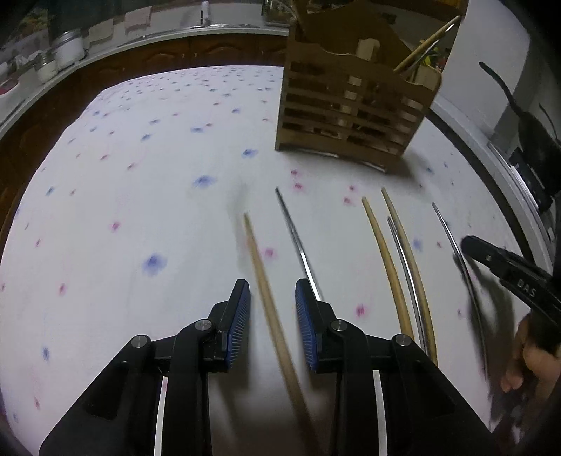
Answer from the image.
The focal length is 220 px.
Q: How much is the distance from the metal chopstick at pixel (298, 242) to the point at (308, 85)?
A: about 0.133 meters
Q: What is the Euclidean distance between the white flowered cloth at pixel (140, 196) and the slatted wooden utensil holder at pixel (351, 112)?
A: about 0.204 meters
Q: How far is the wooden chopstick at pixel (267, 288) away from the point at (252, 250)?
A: about 0.029 meters
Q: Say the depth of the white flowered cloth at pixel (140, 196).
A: about 0.163 meters
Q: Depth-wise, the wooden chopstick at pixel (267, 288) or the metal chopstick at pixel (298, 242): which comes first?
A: the wooden chopstick
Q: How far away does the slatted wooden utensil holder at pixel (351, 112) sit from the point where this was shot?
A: about 0.169 meters
